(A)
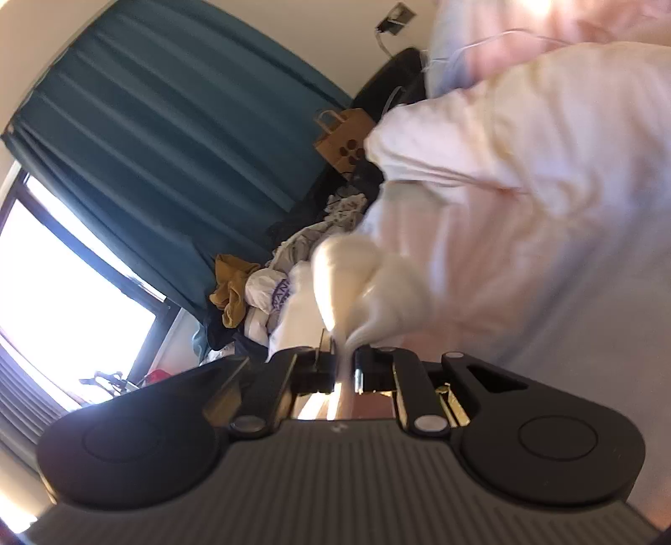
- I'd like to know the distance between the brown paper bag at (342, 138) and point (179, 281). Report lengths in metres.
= 1.0
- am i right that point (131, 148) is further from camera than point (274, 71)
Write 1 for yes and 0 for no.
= 0
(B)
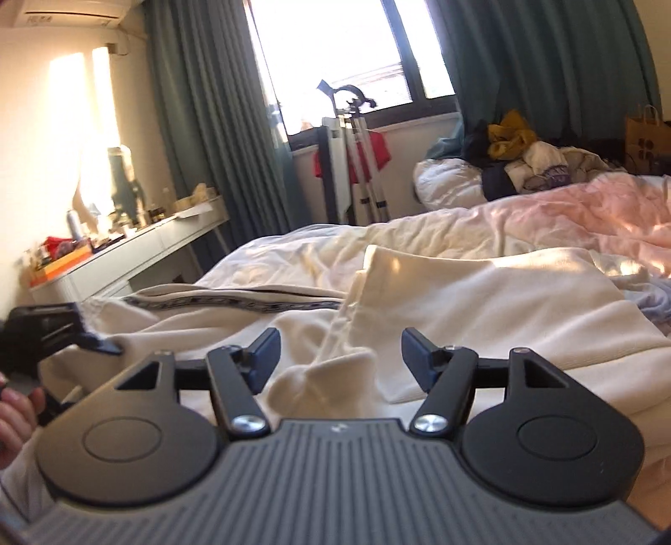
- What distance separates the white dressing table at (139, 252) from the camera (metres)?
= 1.2
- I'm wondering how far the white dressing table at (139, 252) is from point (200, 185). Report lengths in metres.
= 0.7
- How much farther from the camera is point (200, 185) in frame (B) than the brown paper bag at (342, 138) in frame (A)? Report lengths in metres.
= 0.3
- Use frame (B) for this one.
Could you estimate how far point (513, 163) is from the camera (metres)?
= 1.0
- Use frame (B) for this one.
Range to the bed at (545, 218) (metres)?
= 0.4
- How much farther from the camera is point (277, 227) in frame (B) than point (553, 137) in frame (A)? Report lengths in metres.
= 1.6
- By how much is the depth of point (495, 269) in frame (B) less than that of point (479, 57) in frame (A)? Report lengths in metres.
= 0.1
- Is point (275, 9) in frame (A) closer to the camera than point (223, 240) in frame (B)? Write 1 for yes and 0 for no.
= 1
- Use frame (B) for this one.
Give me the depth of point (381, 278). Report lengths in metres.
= 0.3
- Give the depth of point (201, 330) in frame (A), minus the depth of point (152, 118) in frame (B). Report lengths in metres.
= -0.4
